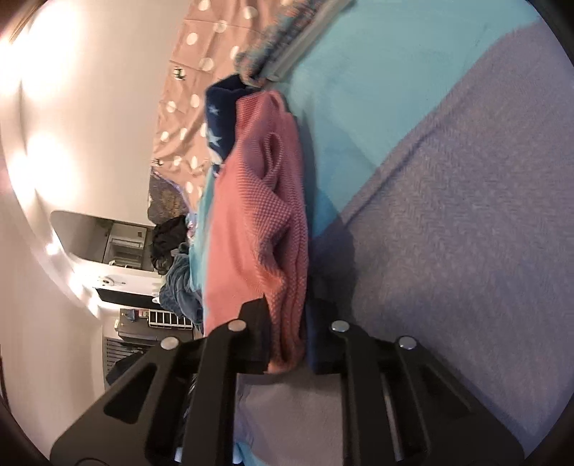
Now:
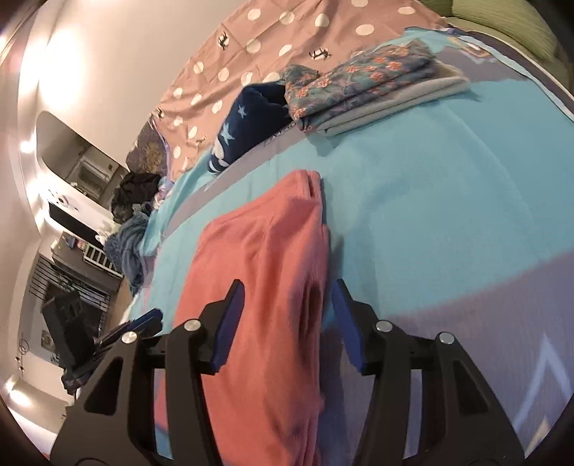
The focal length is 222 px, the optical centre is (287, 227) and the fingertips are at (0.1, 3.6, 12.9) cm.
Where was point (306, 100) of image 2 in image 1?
[249, 62]
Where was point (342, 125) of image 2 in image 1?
[287, 62]
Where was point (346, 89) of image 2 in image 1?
[275, 36]
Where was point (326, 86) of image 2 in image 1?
[259, 44]
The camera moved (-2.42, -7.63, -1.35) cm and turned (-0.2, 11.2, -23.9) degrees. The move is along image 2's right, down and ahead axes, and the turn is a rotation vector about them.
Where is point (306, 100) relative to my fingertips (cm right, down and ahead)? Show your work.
Same point in image 1: (249, 62)
Lens distortion: too large to triangulate
Depth by eye ≈ 24.5 cm
Right of the camera ≈ 2.4 cm
Down from the camera ≈ -16.1 cm
From the fingertips = (right, down, depth) − fingertips = (2.4, -16.1, 24.5) − (0.1, 3.6, 12.9) = (2.3, -19.7, 11.6) cm
Is that point where the fingertips would close? no
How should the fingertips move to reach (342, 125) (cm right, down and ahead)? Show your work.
Same point in image 1: (287, 62)
Lens distortion: too large to triangulate
Depth by eye ≈ 23.7 cm
Right of the camera ≈ 6.5 cm
Down from the camera ≈ -12.1 cm
From the fingertips = (right, down, depth) − fingertips = (6.5, -12.1, 23.7) − (0.1, 3.6, 12.9) = (6.4, -15.7, 10.8) cm
Is that point where the fingertips would close? no
